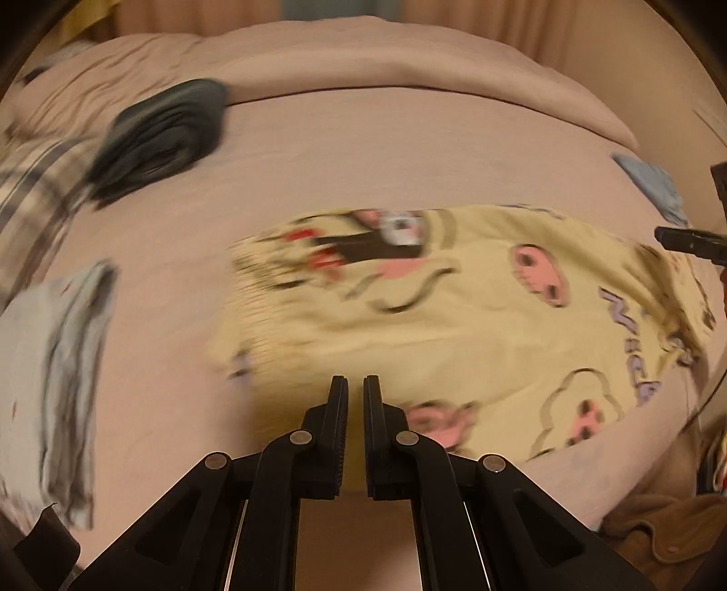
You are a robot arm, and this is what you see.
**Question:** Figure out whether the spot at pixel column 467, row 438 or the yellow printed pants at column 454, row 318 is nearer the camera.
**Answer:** spot at pixel column 467, row 438

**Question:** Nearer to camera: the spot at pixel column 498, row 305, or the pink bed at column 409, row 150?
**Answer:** spot at pixel column 498, row 305

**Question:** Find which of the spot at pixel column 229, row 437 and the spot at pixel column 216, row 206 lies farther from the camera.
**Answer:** spot at pixel column 216, row 206

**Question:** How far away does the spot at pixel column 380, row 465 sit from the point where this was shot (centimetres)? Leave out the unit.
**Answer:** 7.0

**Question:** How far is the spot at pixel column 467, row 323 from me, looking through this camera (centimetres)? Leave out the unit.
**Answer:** 14.9

